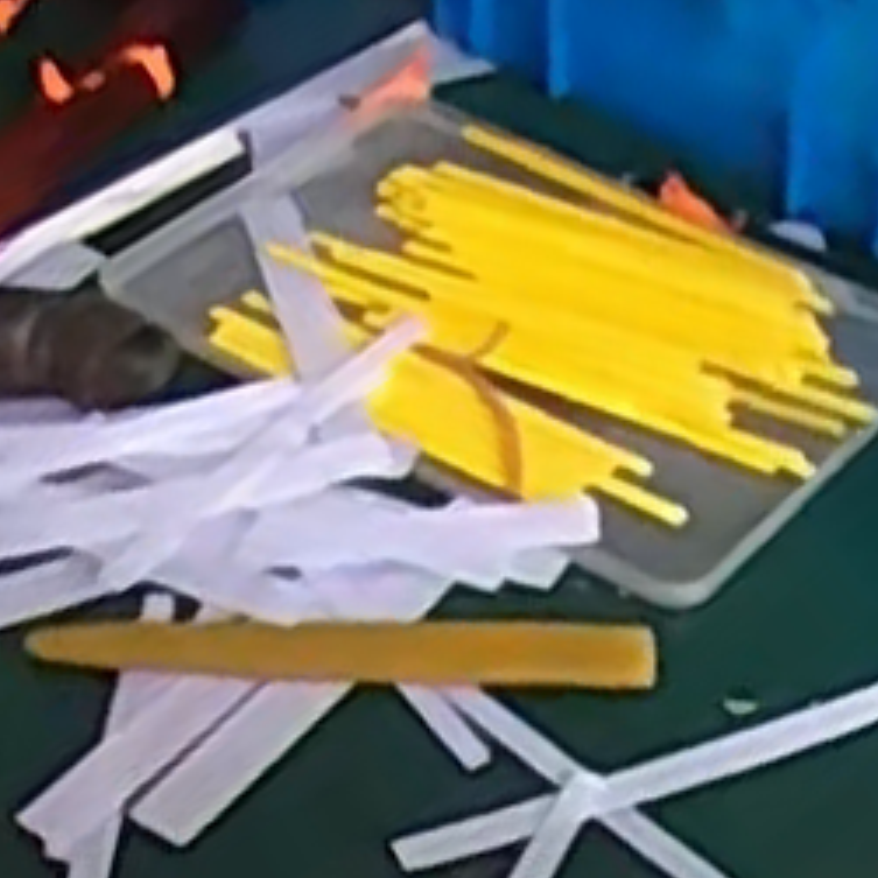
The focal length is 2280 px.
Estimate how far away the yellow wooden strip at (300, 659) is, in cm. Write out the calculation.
Opposite edges: (23, 643), (656, 659)
Actual span ≈ 13.3 cm
Span in the image = √((656 − 23)² + (659 − 643)²) = 633 px
Depth = focal length × actual span ÷ span in the image = 2280 × 13.3 ÷ 633 = 47.9 cm
